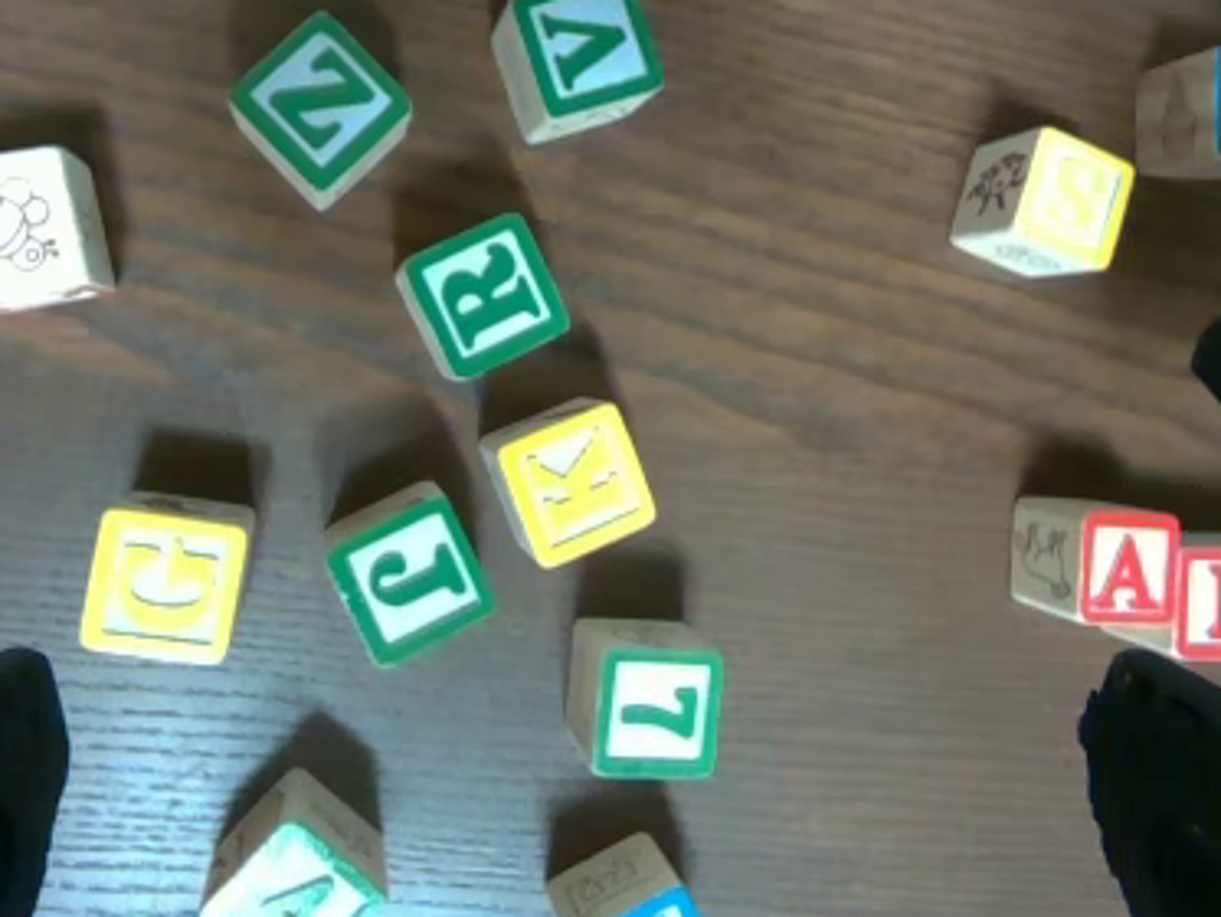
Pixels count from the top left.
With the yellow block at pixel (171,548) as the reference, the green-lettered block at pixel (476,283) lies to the right in the picture.
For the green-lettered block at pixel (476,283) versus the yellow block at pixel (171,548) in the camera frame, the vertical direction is up.
